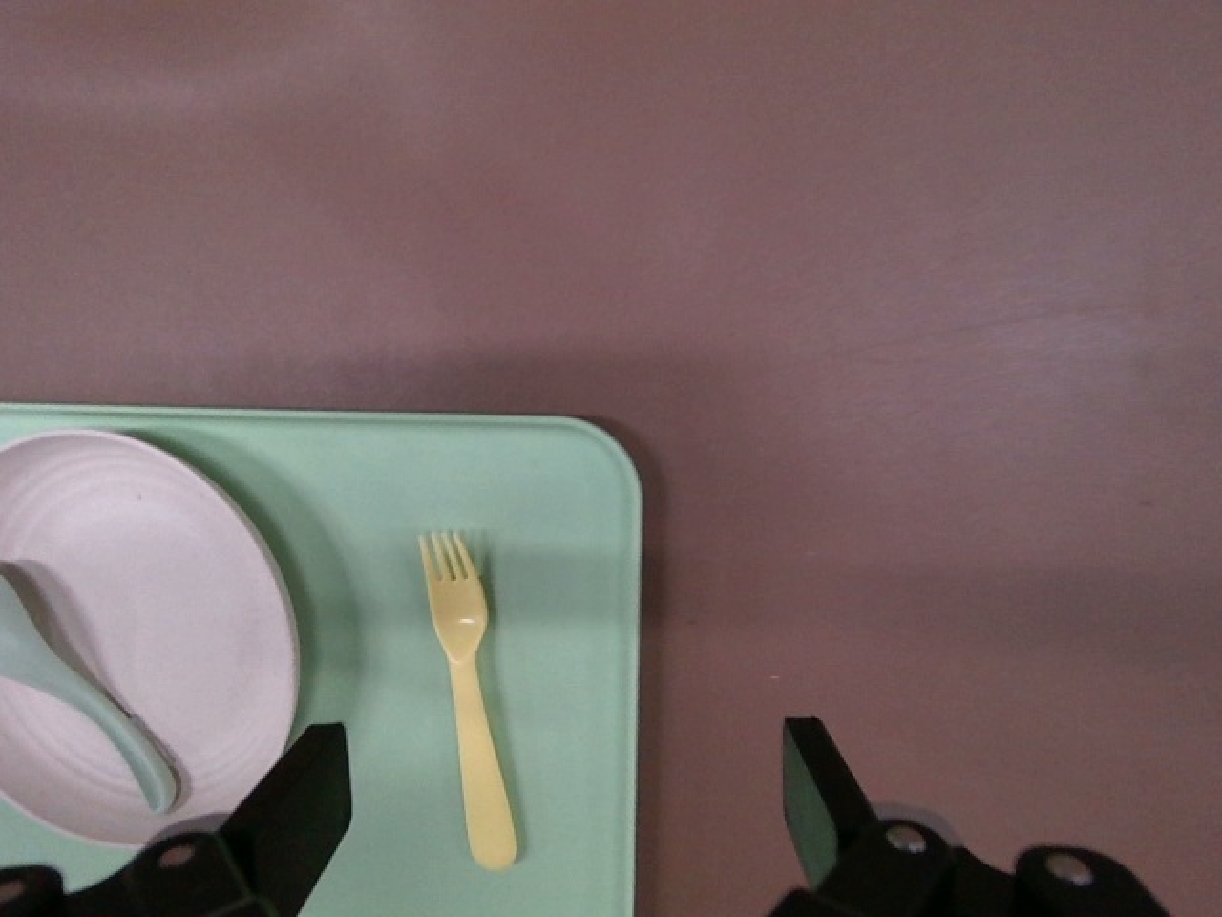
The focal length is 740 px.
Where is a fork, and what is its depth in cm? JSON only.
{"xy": [470, 705], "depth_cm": 32.4}
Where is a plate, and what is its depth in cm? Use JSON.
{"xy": [132, 593], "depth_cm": 34.5}
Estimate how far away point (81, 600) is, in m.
0.350
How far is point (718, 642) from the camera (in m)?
0.309
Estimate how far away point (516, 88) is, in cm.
29.3
